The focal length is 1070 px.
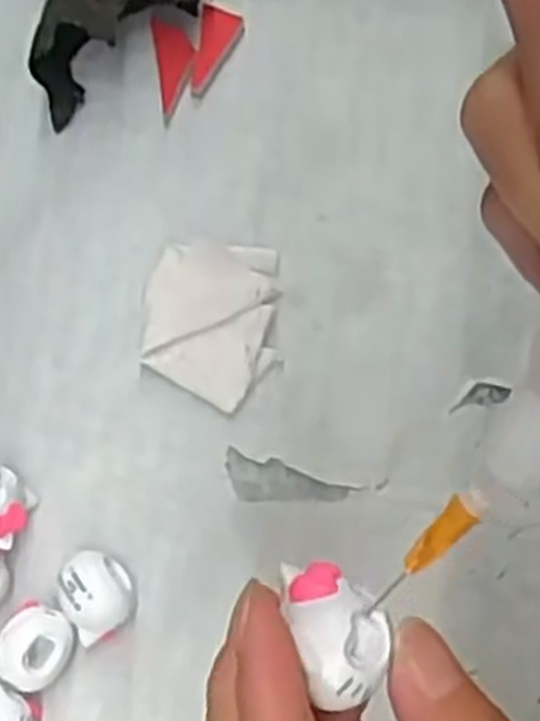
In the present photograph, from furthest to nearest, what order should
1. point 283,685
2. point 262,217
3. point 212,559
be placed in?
point 262,217 → point 212,559 → point 283,685

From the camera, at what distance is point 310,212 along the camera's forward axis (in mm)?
376

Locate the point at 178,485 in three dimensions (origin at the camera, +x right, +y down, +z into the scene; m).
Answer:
(-0.029, 0.040, 0.345)

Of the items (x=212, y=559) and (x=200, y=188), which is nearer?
(x=212, y=559)

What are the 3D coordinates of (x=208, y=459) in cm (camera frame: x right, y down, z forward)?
(-2.0, 3.2, 34.6)

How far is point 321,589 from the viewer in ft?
0.62

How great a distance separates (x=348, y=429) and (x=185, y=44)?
0.508ft

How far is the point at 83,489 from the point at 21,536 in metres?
0.02

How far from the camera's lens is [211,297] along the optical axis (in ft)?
1.19

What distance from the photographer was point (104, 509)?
13.62 inches

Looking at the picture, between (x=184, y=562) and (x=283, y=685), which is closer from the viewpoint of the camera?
(x=283, y=685)

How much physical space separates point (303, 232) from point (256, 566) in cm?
11.7

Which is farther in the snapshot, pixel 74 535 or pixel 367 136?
pixel 367 136

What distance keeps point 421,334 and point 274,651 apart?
0.644ft

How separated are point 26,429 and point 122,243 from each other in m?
0.07

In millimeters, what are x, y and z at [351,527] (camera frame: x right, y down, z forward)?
(26, 53, 337)

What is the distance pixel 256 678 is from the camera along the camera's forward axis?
173 millimetres

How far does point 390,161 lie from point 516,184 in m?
0.22

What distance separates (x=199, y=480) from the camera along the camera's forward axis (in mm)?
344

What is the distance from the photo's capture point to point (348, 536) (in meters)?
0.34

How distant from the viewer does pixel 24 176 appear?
1.288 feet

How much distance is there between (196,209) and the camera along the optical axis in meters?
0.38

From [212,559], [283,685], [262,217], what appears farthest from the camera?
[262,217]
